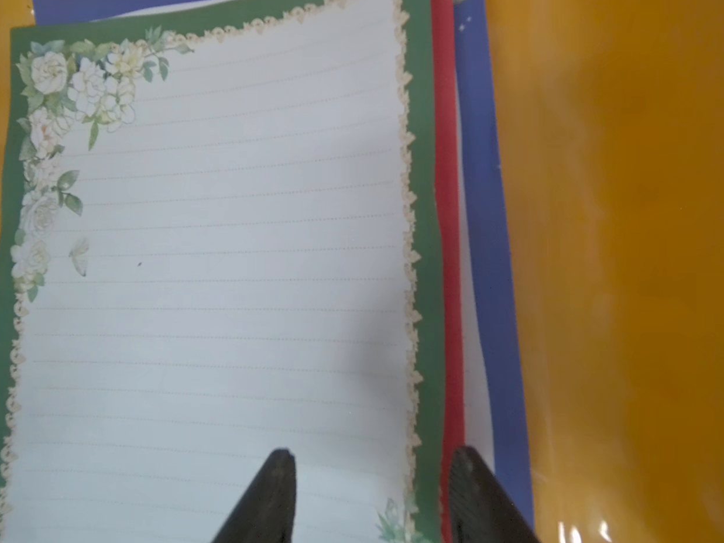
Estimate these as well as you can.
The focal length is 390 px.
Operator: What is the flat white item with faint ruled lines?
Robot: a sheet of writing paper
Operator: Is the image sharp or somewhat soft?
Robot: The image is somewhat soft, with the fine details slightly blurred.
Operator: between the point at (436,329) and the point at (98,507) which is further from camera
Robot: point at (98,507)
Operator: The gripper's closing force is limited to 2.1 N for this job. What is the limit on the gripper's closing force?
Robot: The closing force is limited to 2.1 N.
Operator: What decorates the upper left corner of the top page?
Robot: pale flowers with green leaves
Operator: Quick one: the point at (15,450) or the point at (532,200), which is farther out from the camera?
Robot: point at (15,450)
